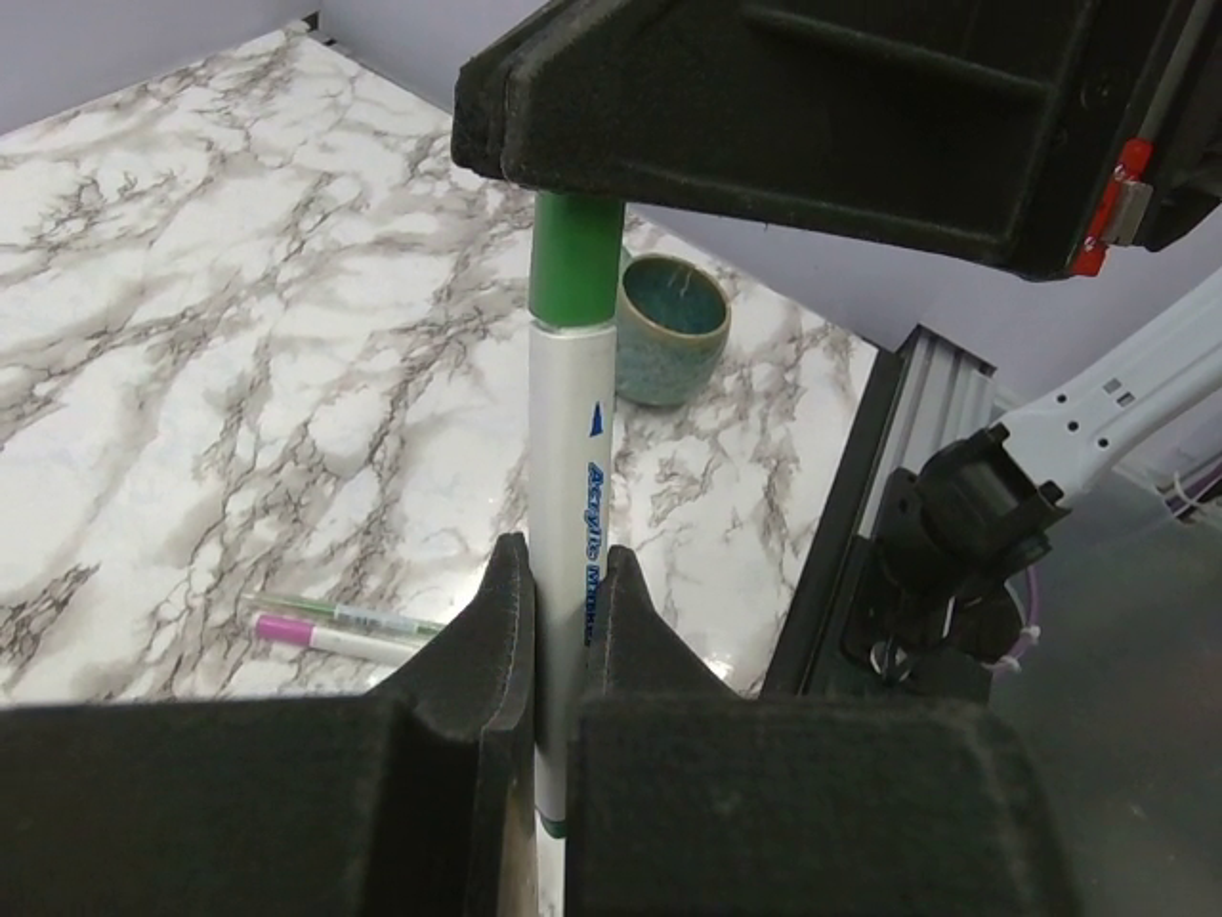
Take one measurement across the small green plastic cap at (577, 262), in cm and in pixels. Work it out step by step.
Real size ≈ 1.2 cm
Opposite edges: (533, 259), (619, 265)
Apparent size = √((619 − 533)² + (265 − 259)²) = 86 px
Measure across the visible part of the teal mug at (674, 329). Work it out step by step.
Real size ≈ 11.8 cm
Opposite edges: (674, 258), (674, 405)
Apparent size = 405 − 258 = 147 px
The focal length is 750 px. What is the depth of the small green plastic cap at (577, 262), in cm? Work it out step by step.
Depth = focal length × real size / apparent size = 750 × 1.2 / 86 = 10.5 cm
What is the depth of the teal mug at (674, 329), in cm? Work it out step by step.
Depth = focal length × real size / apparent size = 750 × 11.8 / 147 = 60.2 cm
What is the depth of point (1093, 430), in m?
0.43
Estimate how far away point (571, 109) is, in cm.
8.5
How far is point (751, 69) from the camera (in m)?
0.10
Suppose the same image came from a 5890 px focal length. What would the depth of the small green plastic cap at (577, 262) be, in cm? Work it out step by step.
Depth = focal length × real size / apparent size = 5890 × 1.2 / 86 = 82.2 cm
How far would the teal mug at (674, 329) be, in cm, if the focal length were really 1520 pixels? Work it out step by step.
Depth = focal length × real size / apparent size = 1520 × 11.8 / 147 = 122.0 cm
